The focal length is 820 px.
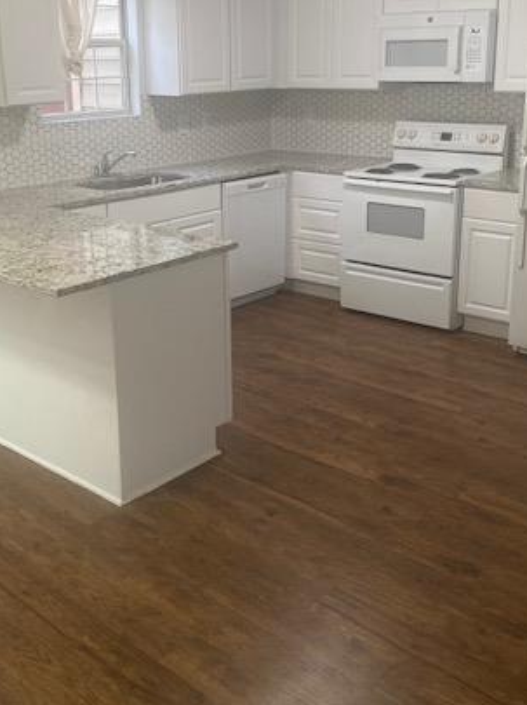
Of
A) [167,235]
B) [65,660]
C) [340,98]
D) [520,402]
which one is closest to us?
[65,660]

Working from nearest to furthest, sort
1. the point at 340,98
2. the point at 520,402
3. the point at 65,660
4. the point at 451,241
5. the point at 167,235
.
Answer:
the point at 65,660, the point at 167,235, the point at 520,402, the point at 451,241, the point at 340,98

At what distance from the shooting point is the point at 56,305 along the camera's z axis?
3056 millimetres

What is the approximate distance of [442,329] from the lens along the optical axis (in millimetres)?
4948

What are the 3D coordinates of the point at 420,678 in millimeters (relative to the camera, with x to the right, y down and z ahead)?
(417, 866, 2327)

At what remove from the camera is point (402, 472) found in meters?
3.37

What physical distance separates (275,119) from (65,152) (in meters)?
2.00

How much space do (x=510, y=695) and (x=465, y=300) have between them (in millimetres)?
2888

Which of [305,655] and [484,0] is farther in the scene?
[484,0]

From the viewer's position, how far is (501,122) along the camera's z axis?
5.06m

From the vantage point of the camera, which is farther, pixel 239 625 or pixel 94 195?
pixel 94 195

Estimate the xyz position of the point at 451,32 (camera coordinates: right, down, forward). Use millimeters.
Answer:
(1101, -1872, 4715)

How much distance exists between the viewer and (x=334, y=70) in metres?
5.35

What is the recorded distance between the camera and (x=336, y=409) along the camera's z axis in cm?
391

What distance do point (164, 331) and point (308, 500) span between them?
32.9 inches

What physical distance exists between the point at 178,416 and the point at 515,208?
7.81 feet

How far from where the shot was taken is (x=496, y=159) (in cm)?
504

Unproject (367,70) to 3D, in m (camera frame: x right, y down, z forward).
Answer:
(0.68, -1.82, 5.19)

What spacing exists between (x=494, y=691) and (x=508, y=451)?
55.5 inches

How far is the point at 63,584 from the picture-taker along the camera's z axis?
267cm

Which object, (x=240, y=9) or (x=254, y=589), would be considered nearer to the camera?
(x=254, y=589)

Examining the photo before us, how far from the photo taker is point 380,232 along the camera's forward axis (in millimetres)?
4996

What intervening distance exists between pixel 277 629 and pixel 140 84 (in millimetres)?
3738
